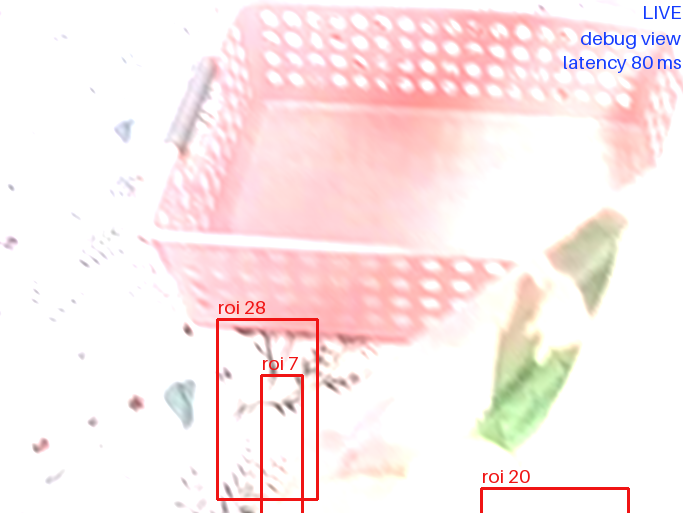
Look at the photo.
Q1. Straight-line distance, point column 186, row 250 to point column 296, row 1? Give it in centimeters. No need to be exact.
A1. 20 cm

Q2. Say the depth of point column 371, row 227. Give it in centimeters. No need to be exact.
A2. 52 cm

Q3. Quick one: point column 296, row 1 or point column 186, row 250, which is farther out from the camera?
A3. Point column 296, row 1

